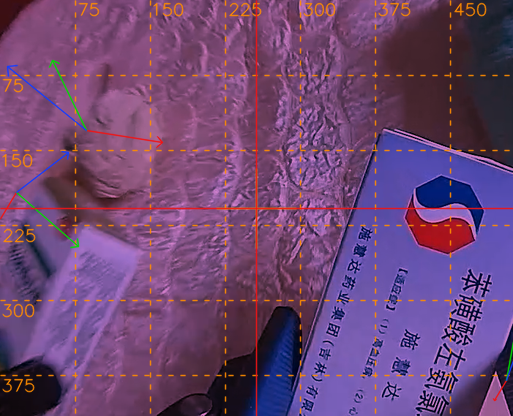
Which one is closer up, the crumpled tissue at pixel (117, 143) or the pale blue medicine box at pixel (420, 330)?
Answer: the pale blue medicine box
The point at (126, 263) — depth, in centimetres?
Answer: 13.9 cm
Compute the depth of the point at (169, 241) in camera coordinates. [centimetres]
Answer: 20.8 cm
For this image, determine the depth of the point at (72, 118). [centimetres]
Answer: 30.0 cm
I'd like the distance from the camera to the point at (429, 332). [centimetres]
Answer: 9.2 cm
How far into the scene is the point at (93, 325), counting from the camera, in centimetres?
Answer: 13.6 cm
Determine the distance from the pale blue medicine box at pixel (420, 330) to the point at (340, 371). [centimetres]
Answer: 2.1 cm
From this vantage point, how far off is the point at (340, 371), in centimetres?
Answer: 9.7 cm
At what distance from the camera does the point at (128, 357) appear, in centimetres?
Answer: 19.4 cm
